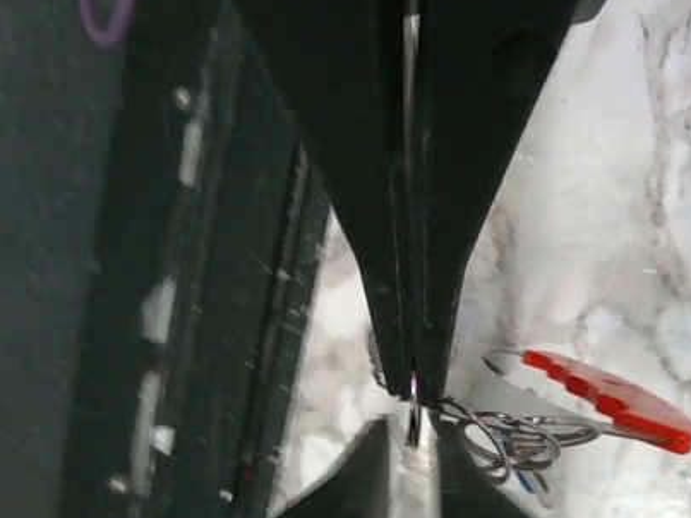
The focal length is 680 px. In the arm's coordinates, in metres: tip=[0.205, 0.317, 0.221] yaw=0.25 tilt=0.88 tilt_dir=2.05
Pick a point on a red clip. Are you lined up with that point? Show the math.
Red clip: at (640, 412)
Where the gripper would land if lowered vertically: (414, 435)
Gap right in the picture ≈ 0.048 m
Gap up in the picture ≈ 0.002 m
Picture right, in the arm's axes = (cos(yaw), sin(yaw)) = (cos(0.25), sin(0.25)) = (0.969, 0.247)
Picture up, in the arm's axes = (-sin(yaw), cos(yaw)) = (-0.247, 0.969)
Move = gap right × picture right + gap up × picture up = 0.048 × (0.969, 0.247) + 0.002 × (-0.247, 0.969) = (0.046, 0.014) m
New position = tip + move = (0.205, 0.317) + (0.046, 0.014) = (0.251, 0.331) m
Length of the move = √(0.046² + 0.014²) = 0.048 m
Lined up (within 0.02 m)? 0.048 ≥ 0.02, so no
